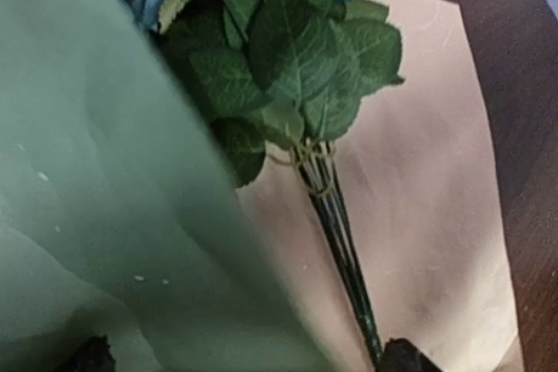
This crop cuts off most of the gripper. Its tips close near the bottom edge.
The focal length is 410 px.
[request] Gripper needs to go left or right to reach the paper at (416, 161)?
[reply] right
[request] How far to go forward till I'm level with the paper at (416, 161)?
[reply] approximately 17.9 centimetres
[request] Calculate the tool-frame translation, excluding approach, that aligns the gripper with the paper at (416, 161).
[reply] 11.7 centimetres to the right, then 2.9 centimetres down
